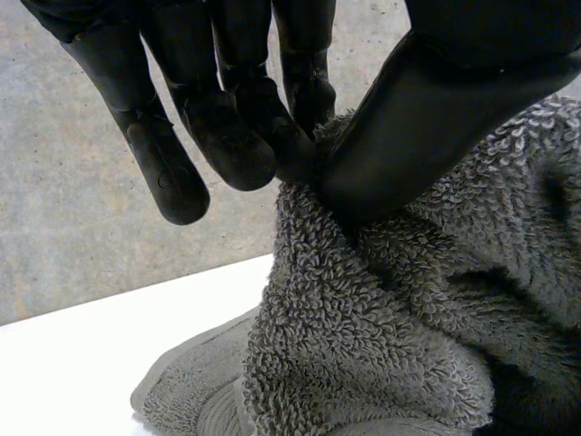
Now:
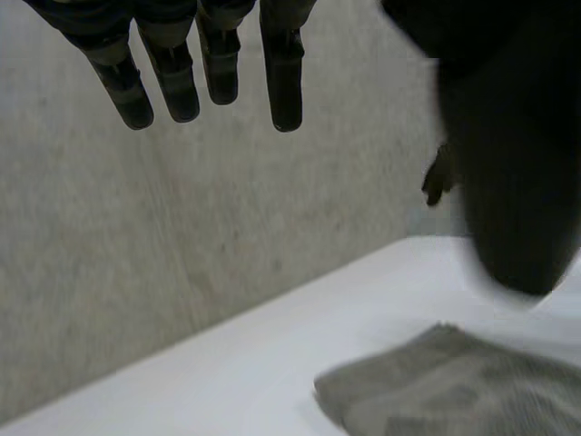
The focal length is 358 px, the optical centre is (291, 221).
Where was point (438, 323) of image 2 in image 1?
out of view
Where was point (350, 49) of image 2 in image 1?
out of view
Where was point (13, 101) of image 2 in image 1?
out of view
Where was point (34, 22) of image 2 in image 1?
out of view
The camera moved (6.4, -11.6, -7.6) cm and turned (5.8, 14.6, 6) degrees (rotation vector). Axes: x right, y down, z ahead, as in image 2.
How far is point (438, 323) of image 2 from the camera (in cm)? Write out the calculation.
Match in image 1: out of view, so can't triangulate
Depth ≈ 48.2 cm
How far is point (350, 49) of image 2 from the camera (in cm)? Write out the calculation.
Match in image 1: out of view, so can't triangulate
Depth ≈ 96.3 cm
